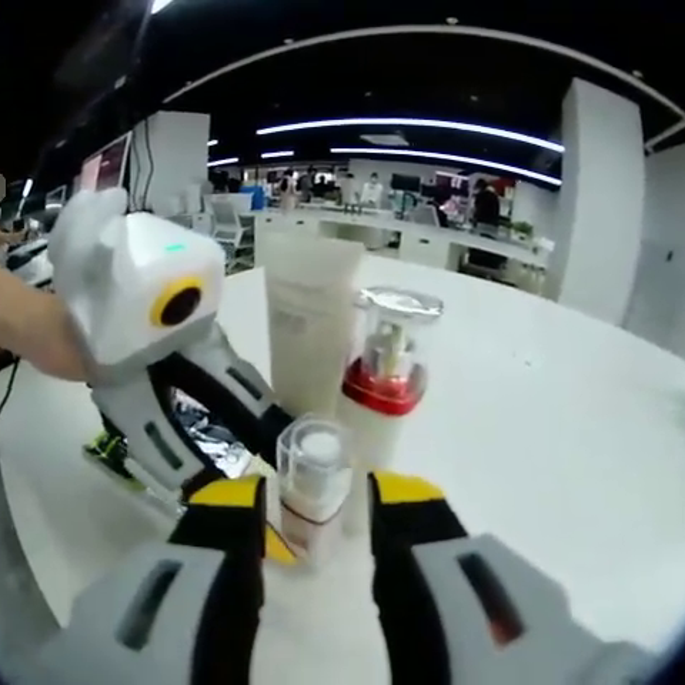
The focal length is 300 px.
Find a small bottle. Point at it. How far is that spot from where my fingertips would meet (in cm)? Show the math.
Where the fingertips would meet: pixel (343, 463), depth ≈ 12.8 cm
Small bottle: pixel (383, 388), depth ≈ 13.2 cm
Ahead = object depth - fingertip depth = 13.2 - 12.8 = 0.4 cm
Right of the fingertips ≈ 1.8 cm
Down from the fingertips ≈ -3.4 cm
Total distance = √(ahead² + right² + down²) = √(0.4² + 1.8² + (-3.4)²) = 3.9 cm
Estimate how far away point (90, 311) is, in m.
0.096
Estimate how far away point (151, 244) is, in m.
0.101
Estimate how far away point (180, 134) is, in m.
3.473
